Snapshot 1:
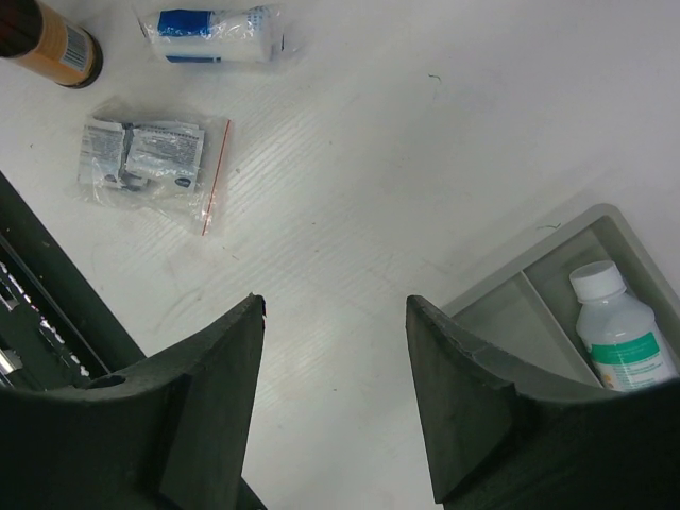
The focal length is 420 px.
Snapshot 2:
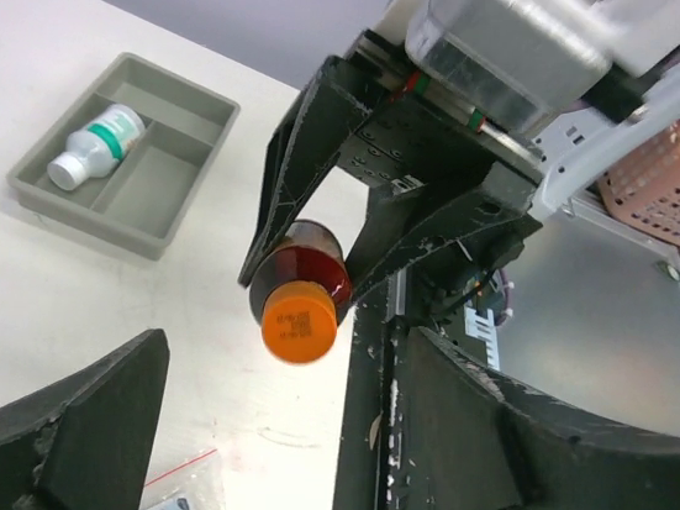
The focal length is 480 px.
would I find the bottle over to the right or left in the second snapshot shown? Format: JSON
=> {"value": "left"}
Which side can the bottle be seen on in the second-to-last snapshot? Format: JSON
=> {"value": "right"}
